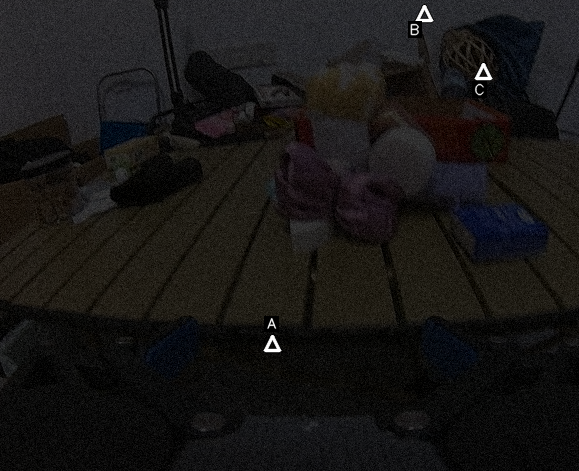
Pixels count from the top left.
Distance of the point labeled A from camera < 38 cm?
Yes
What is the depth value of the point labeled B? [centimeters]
100.3 cm
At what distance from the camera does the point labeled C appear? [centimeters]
90.8 cm
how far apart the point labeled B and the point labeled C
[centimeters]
31.4 cm
